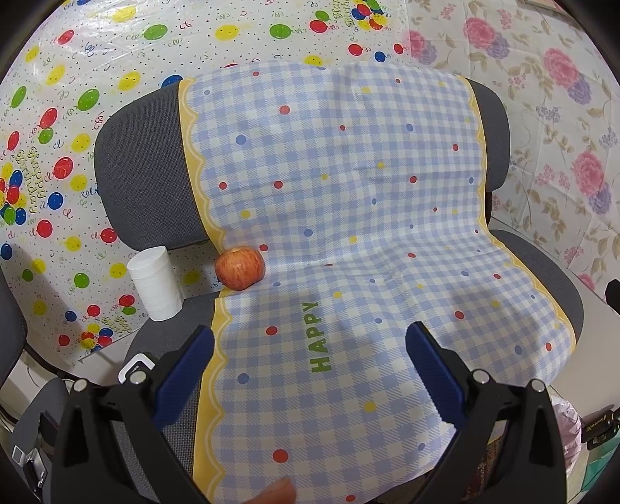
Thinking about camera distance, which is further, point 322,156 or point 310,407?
point 322,156

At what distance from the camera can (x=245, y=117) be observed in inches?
11.24

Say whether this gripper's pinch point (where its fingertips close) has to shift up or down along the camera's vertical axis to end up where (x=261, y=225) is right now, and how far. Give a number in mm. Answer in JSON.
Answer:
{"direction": "up", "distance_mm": 93}

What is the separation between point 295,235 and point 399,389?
0.28m

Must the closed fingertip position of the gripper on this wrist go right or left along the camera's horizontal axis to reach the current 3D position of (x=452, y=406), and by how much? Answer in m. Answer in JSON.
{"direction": "right", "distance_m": 0.049}

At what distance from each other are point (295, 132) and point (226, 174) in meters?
0.12

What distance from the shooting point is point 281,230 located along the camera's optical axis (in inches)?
15.14

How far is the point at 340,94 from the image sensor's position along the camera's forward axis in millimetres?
303

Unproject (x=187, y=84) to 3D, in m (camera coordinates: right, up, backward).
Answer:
(-0.181, 0.264, -0.248)

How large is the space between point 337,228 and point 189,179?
25.6 cm

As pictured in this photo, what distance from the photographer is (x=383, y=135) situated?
0.35 meters

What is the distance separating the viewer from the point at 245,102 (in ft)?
0.91

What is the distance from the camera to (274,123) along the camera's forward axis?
0.30 metres

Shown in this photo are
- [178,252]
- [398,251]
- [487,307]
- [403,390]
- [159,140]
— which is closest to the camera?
[403,390]

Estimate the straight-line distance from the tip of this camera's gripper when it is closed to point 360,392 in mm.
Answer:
156

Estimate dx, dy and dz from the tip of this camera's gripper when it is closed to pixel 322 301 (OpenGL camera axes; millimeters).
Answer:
(21, -24, -223)

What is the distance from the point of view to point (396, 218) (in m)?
0.43

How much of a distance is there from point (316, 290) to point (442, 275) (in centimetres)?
22.7

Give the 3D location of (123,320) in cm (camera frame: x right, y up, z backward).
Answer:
(-51.7, -16.2, -50.0)

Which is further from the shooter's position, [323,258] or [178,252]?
[178,252]

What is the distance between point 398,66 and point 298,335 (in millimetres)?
488

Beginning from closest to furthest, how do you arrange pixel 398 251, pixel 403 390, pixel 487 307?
pixel 403 390 < pixel 487 307 < pixel 398 251

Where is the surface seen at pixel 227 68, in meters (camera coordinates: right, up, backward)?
(-0.122, 0.288, -0.254)

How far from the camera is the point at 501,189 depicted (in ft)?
1.77

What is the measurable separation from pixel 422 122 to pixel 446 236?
25.2cm

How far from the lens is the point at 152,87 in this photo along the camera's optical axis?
0.28 m

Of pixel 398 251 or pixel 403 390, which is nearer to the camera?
pixel 403 390
